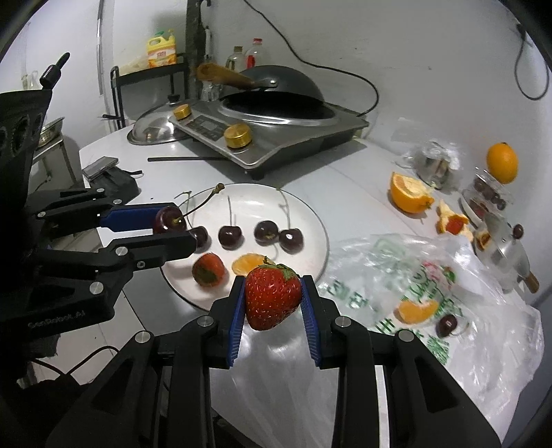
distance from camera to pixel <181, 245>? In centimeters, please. approx. 11.7cm
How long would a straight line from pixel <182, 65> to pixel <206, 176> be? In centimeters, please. approx. 83.9cm
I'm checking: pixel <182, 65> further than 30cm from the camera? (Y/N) Y
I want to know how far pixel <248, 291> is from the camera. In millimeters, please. approx. 105mm
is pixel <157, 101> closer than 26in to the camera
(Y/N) N
